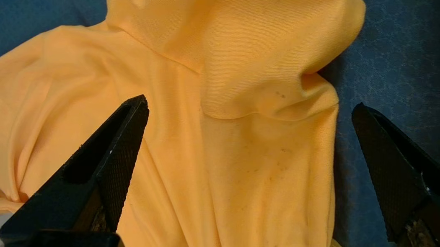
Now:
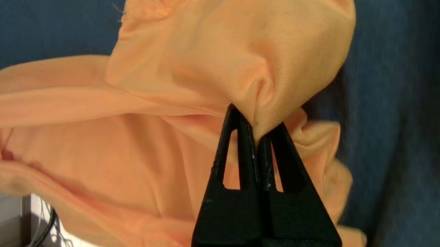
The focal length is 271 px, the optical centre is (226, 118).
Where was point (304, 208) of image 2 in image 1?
on the gripper
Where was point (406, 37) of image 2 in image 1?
[412, 128]
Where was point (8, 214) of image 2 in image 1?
hidden
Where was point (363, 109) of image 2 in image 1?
[366, 193]
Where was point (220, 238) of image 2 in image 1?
on the gripper
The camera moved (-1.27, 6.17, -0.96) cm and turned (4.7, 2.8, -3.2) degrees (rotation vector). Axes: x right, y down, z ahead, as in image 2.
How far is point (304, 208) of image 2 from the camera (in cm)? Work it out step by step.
In image 1: it moves with the camera, so can't triangulate
Estimated depth ≈ 7.8 cm
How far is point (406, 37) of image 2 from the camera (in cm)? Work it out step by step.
In image 1: (412, 128)
Lens distortion: small
Without the rotation = (412, 128) rotated by (-4.7, -2.8, 3.2) degrees = (393, 159)
Disparity in y = 159 - 37 = 122 px
Pixels from centre = 159 - 118 = 41 px
Depth = (focal length × move down - pixels from centre × move ahead) / disparity = (271 × 6.17 - 41 × (-0.96)) / 122 = (1672.07 - (-39.36)) / 122 = 1711.43 / 122 = 14.0 cm
